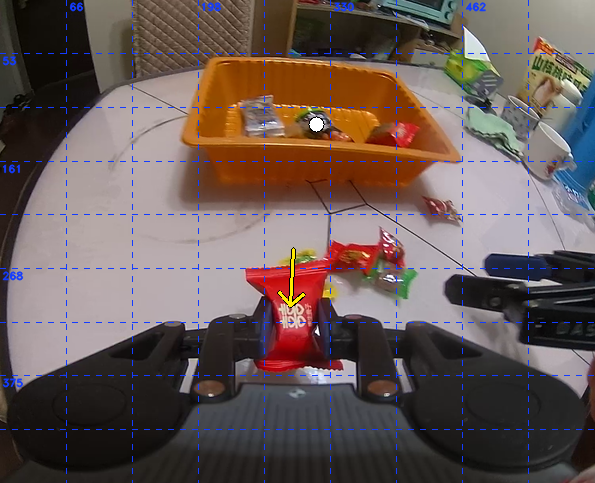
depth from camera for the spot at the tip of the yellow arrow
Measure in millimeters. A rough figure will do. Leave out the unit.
148

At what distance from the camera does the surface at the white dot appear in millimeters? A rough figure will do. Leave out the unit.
342

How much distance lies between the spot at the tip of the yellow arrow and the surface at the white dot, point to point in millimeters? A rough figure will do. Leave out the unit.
263

